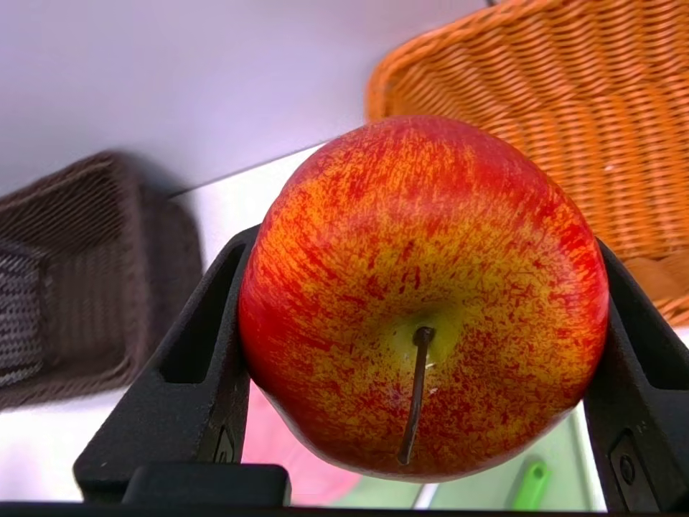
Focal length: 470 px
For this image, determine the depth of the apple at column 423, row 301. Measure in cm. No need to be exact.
8 centimetres

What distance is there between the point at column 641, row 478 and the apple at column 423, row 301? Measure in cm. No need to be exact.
4 centimetres

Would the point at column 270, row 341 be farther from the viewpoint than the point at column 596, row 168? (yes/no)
No

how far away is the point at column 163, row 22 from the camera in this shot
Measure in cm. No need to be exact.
27 centimetres

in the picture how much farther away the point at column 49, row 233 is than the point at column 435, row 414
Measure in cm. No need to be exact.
44 centimetres

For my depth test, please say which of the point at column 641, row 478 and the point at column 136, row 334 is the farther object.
The point at column 136, row 334

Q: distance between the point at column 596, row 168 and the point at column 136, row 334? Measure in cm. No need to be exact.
35 centimetres

